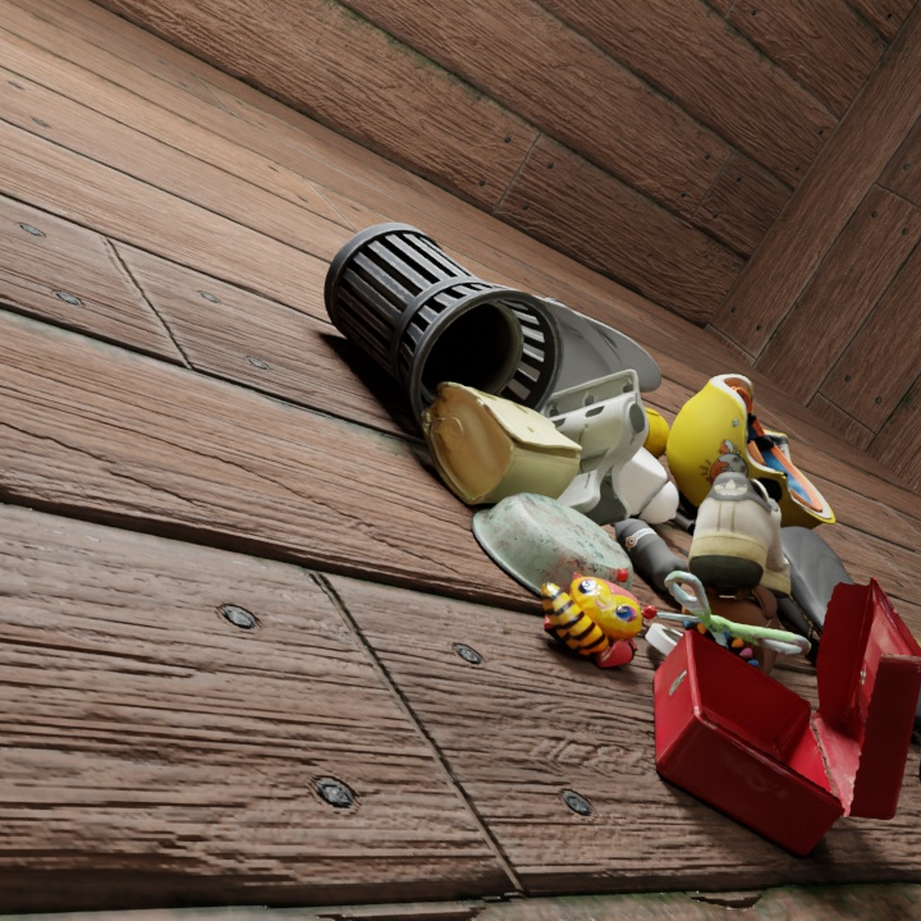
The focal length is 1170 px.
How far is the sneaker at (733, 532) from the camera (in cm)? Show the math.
Opposite edges: (735, 471), (735, 592)
Actual span parallel to the image plane ≈ 11.6 cm
Apparent span = 592 - 471 = 121 px
Distance = focal length · actual span / apparent span = 1170 · 11.6 / 121 = 112.2 cm
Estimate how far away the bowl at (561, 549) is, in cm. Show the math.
Opposite edges: (480, 547), (615, 539)
Actual span parallel to the image plane ≈ 11.3 cm
Apparent span = √((615 - 480)² + (547 - 539)²) = 135 px
Distance = focal length · actual span / apparent span = 1170 · 11.3 / 135 = 97.9 cm
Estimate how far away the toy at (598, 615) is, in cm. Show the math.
Opposite edges: (539, 590), (636, 648)
Actual span parallel to the image plane ≈ 8.4 cm
Apparent span = √((636 - 539)² + (648 - 590)²) = 113 px
Distance = focal length · actual span / apparent span = 1170 · 8.4 / 113 = 87.0 cm
